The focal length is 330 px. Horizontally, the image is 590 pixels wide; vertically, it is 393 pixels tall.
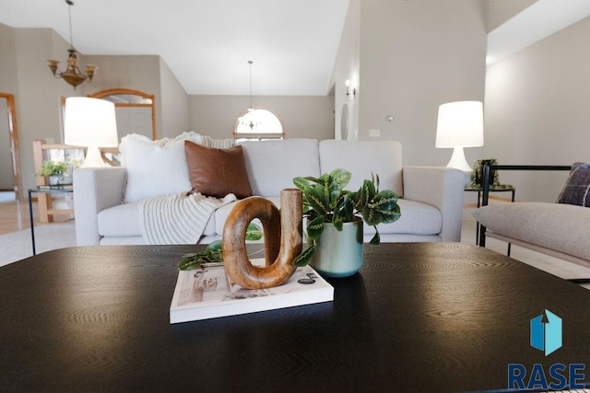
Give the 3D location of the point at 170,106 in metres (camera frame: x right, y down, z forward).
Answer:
(-2.70, -1.96, 7.18)

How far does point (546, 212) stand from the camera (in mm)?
1530

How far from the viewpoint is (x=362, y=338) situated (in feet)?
1.69

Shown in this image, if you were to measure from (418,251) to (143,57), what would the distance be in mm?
7182

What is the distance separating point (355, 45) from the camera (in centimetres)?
454

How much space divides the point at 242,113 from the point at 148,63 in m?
2.80

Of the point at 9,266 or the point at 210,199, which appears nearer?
the point at 9,266

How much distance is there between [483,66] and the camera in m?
4.38

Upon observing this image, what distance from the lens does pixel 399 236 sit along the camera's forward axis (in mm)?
1901

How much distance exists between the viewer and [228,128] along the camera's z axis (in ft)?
29.4

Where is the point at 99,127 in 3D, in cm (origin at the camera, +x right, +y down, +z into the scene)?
(-156, -55, 263)

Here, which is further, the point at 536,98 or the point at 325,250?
the point at 536,98

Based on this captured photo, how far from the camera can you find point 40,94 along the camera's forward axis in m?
5.79

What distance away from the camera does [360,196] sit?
0.74 meters

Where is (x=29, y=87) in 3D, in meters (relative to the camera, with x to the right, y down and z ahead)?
(-4.60, -1.89, 5.75)

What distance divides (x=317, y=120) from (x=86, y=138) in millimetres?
7073

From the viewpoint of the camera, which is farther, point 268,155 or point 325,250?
point 268,155

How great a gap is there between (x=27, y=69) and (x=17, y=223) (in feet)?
11.3

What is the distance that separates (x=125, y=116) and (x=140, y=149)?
5.39 metres

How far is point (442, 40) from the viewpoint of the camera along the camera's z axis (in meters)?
4.35

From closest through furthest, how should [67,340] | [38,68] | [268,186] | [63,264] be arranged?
[67,340], [63,264], [268,186], [38,68]

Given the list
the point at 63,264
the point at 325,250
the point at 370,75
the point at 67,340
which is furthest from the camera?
the point at 370,75

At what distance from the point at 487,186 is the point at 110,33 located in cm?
643
